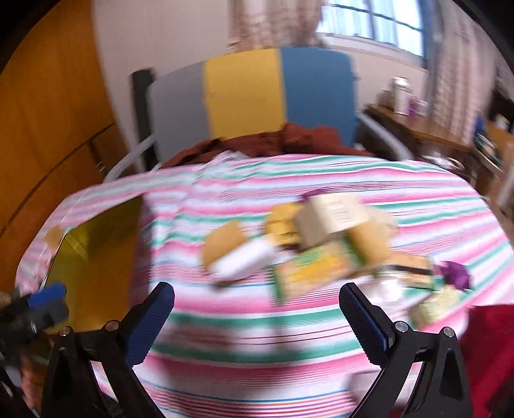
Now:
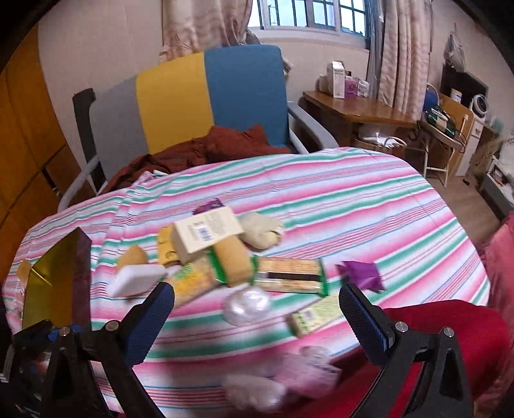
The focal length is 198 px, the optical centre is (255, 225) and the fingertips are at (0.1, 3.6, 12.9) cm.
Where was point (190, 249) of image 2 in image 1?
[330, 230]
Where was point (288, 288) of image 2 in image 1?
[405, 281]
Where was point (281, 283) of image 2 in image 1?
[403, 276]
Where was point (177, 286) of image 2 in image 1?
[303, 271]
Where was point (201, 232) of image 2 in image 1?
[338, 213]
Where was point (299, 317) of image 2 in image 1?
[424, 307]
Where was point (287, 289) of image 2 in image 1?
[405, 282]
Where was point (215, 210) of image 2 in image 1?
[340, 195]
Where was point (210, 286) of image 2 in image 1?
[345, 272]
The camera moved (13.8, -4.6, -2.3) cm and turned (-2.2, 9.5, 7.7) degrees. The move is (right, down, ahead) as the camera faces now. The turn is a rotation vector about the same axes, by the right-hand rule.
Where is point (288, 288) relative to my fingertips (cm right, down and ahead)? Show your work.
Match in image 1: (405, 281)
Lens distortion: too large to triangulate
Depth by eye ≈ 26.5 cm
Right of the camera ≈ 4.5 cm
Down from the camera ≈ 8.8 cm
From the fingertips = (right, down, depth) − fingertips = (4.5, 8.8, 26.5) − (0.1, 3.6, 12.9) = (4.4, 5.2, 13.6) cm
Would the fingertips close on that exact spot? no
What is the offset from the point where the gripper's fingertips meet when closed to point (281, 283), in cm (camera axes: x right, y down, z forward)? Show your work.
Match in image 1: (403, 276)
Lens distortion: too large to triangulate
Depth by eye ≈ 26.6 cm
Right of the camera ≈ 3.6 cm
Down from the camera ≈ 8.1 cm
From the fingertips = (right, down, depth) − fingertips = (3.6, 8.1, 26.6) − (0.1, 3.6, 12.9) = (3.5, 4.5, 13.7) cm
Would the fingertips close on that exact spot? no
